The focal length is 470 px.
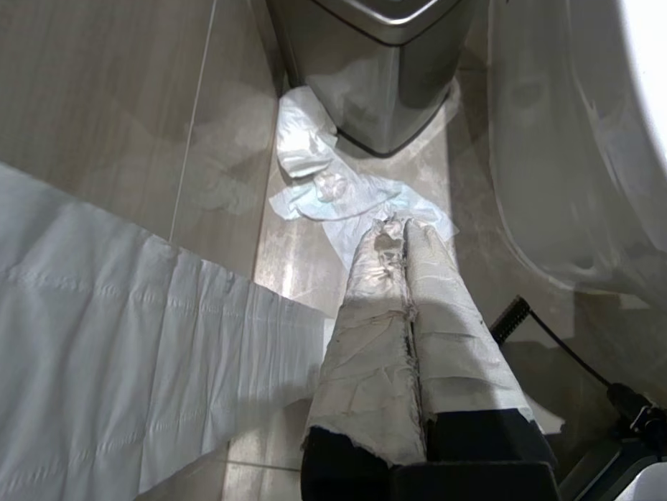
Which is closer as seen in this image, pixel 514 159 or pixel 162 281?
pixel 162 281

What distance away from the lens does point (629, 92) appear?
27.8 cm

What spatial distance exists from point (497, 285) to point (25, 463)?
2.073 ft

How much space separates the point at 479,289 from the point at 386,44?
0.375 metres

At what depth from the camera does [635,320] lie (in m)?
0.647

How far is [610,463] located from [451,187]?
42.0cm

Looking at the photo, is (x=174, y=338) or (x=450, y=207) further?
(x=450, y=207)

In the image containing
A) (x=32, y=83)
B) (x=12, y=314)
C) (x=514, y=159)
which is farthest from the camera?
(x=514, y=159)

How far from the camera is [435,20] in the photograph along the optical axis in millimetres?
435

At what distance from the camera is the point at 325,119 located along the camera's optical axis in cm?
70.5

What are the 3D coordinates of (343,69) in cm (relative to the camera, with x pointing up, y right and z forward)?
(21.2, 1.3, 54.8)

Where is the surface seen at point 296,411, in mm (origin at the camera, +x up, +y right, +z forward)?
(-231, -52, 668)

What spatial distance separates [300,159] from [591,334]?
48.9 centimetres

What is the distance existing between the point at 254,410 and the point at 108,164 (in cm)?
19.8

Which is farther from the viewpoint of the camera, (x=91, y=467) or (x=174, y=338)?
(x=174, y=338)

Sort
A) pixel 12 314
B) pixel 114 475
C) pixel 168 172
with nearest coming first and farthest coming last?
pixel 12 314 → pixel 114 475 → pixel 168 172

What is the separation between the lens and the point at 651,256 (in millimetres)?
319

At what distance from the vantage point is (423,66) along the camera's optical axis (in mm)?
520

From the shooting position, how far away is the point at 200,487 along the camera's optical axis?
0.553m

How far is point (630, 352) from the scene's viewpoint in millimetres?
639

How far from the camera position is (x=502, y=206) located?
2.234 ft

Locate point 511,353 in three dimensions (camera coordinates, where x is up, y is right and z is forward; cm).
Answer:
(-14.6, 25.5, 65.0)

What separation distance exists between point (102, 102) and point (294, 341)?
0.915 feet
